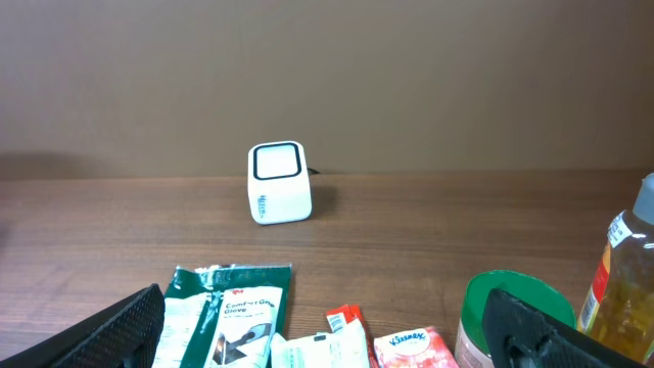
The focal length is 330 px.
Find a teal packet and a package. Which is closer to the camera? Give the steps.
Teal packet: pixel (226, 300), depth ≈ 35.1 cm
Package: pixel (407, 349), depth ≈ 25.7 cm
Comparison: 25.7 < 35.1
Answer: package
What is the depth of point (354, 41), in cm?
52.9
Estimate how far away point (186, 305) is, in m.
0.35
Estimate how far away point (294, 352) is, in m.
0.26
